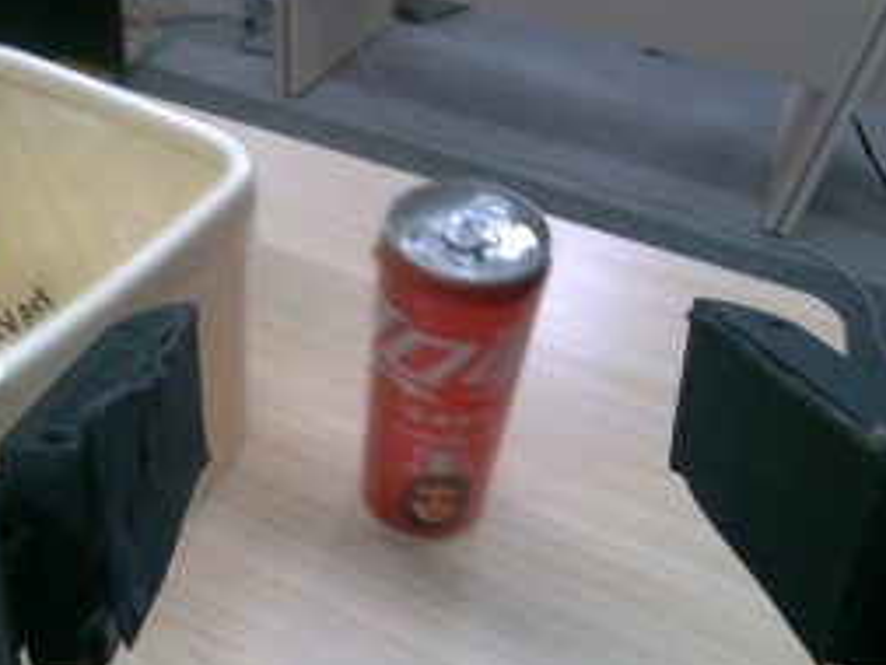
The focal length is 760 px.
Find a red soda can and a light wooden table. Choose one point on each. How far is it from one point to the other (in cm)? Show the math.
Red soda can: at (457, 355), depth ≈ 24.6 cm
Light wooden table: at (607, 593), depth ≈ 31.2 cm
Offset across the image ≈ 12.5 cm
Depth offset = 31.2 − 24.6 = 6.6 cm
Distance = √(offset across the image² + depth offset²) = √(12.5² + 6.6²) = 14.1 cm
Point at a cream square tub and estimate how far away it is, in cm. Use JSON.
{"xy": [208, 225], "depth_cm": 24.5}
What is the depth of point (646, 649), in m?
0.295
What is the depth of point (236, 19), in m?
2.233
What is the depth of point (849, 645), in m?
0.070
